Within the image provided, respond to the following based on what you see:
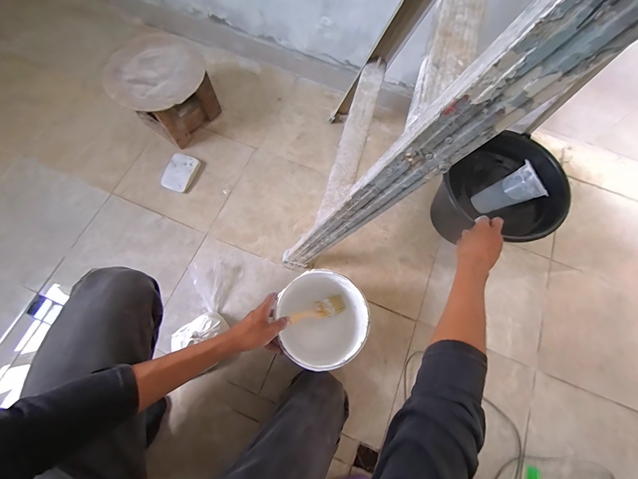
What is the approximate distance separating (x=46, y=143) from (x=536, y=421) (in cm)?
148.9

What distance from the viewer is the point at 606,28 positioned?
0.152m

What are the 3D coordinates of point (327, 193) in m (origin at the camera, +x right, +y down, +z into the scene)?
(0.017, -0.091, 0.560)

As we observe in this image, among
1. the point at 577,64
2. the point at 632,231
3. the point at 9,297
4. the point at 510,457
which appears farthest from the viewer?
the point at 632,231

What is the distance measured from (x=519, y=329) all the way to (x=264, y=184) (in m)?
0.761

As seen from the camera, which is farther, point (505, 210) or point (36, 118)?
point (36, 118)

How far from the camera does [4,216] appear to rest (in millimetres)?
758

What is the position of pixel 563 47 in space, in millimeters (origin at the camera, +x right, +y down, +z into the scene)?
(144, -113, 166)

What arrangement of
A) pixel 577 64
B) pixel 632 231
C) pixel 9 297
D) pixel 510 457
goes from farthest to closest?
1. pixel 632 231
2. pixel 9 297
3. pixel 510 457
4. pixel 577 64

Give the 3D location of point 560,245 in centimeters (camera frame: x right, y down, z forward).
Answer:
(67.0, 1.8, 78.2)

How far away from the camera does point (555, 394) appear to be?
64.8cm

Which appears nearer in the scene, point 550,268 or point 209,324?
point 209,324

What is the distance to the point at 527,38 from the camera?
6.58 inches

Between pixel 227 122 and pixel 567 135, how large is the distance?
1.104m

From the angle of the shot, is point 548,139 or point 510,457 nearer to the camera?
point 510,457

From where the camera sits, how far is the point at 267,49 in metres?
0.874

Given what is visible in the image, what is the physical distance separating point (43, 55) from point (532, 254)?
1684 millimetres

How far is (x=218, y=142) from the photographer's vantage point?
2.742 ft

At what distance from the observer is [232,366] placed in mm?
659

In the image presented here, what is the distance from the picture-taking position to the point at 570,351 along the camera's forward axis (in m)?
0.670

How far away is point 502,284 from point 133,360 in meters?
0.833

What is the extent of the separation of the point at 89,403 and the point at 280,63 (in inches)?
37.49

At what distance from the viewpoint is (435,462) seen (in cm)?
25.1
